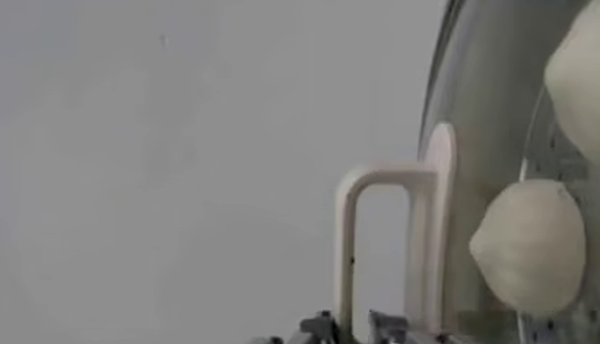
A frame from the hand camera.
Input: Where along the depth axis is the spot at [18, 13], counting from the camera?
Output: Roughly 20.7 in from the viewpoint.
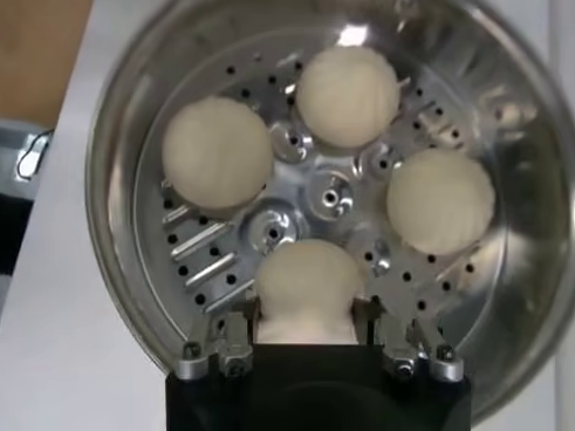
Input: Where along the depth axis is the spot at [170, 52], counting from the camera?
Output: Roughly 9.9 in from the viewpoint.
